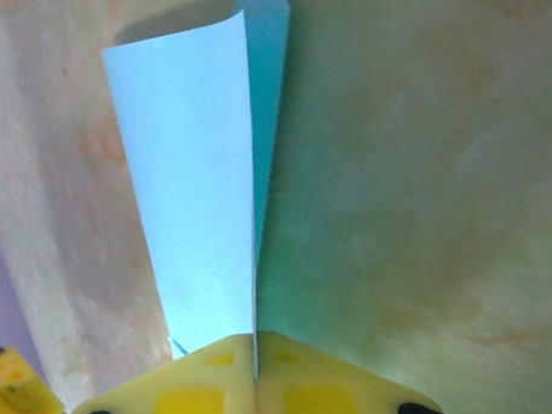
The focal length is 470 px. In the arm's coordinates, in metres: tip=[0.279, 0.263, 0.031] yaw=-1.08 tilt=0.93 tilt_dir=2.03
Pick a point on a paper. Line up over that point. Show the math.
Paper: at (195, 93)
Where the gripper would land: (322, 314)
Gap right in the image: about -0.039 m
Gap up in the image: about 0.044 m
Image right, in the arm's axes = (cos(yaw), sin(yaw)) = (cos(-1.08), sin(-1.08)) = (0.471, -0.882)
Image up, in the arm's axes = (-sin(yaw), cos(yaw)) = (0.882, 0.471)
Move = gap right * image right + gap up * image up = -0.039 * (0.471, -0.882) + 0.044 * (0.882, 0.471) = (0.020, 0.055) m
Goal = tip + move = (0.279, 0.263) + (0.020, 0.055) = (0.299, 0.318) m
Length of the move = sqrt(0.020^2 + 0.055^2) = 0.059 m
Lined up before moving (within 0.02 m)? 0.059 >= 0.02, so no
